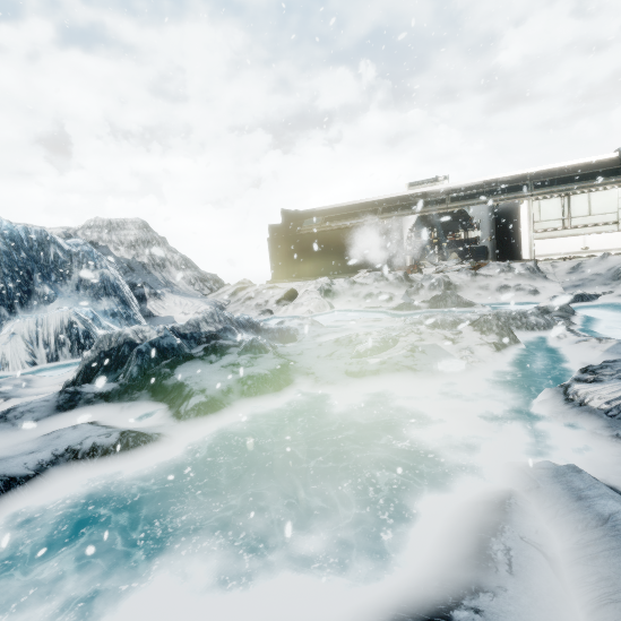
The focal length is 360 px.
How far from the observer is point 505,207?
17073mm

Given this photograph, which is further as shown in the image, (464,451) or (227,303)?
(227,303)

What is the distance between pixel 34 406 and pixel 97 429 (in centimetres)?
189

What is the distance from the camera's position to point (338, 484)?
3.91 m

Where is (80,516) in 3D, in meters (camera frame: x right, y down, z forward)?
(-2.38, 2.12, 3.72)

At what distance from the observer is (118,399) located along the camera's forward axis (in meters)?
6.12

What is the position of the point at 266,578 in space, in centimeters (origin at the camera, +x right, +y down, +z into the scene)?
(-33, 199, 275)

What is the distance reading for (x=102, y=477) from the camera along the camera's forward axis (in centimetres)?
412

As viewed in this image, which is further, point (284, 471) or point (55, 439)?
point (55, 439)

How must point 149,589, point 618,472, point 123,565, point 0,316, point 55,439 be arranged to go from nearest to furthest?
1. point 149,589
2. point 123,565
3. point 618,472
4. point 55,439
5. point 0,316

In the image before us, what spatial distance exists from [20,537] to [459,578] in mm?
3867

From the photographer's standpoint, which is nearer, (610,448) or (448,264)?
(610,448)

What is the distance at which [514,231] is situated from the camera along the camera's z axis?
1708 cm

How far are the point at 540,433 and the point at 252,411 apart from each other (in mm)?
3708

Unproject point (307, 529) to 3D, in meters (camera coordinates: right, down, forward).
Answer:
(-0.04, 1.93, 3.26)

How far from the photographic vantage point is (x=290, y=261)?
2266 centimetres

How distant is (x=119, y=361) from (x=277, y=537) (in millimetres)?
5229

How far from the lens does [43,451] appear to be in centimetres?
432

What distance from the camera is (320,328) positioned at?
10.7 metres

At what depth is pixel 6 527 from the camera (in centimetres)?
345

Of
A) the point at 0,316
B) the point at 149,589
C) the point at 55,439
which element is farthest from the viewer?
the point at 0,316

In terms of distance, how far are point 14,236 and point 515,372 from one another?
18.7 meters

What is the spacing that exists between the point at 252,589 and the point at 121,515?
1848 millimetres
